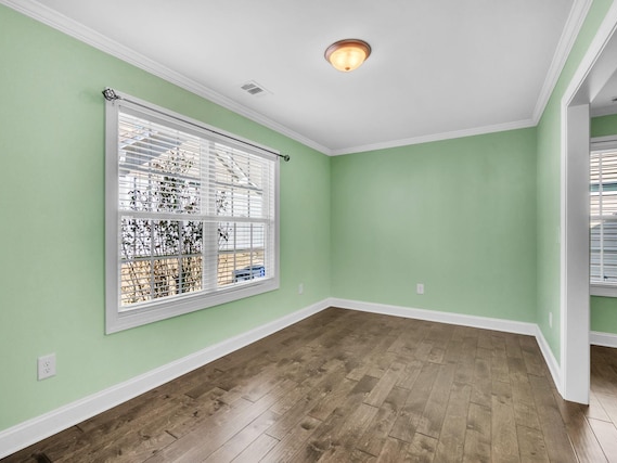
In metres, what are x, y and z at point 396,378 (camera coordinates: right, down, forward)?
(0.73, 1.24, 2.51)

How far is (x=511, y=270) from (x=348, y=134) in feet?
8.72

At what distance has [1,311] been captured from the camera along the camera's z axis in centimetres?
160

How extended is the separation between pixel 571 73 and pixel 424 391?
2.47 m

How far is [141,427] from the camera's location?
183cm

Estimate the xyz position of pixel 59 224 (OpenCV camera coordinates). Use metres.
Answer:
(-1.57, -0.04, 1.83)

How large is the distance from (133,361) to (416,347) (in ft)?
8.73

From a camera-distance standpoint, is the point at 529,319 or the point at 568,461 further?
the point at 529,319

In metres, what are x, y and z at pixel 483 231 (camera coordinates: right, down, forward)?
(2.21, 0.00, 3.82)

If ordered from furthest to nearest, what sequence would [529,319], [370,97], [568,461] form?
[529,319] > [370,97] > [568,461]

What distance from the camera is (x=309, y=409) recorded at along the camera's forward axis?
206 centimetres

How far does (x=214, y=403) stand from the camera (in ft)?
6.90

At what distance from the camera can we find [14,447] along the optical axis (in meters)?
1.61

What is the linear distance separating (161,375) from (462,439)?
2.18 meters

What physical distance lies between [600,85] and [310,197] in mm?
3092

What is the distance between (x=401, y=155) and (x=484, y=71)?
1863mm

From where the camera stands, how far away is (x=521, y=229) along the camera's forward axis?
361 cm

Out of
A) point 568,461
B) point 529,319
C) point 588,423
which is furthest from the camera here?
point 529,319

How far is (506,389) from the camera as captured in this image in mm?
2349

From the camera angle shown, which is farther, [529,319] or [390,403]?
[529,319]

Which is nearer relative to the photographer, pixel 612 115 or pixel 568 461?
pixel 568 461

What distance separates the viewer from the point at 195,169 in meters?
2.68

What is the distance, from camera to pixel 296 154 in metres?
4.11
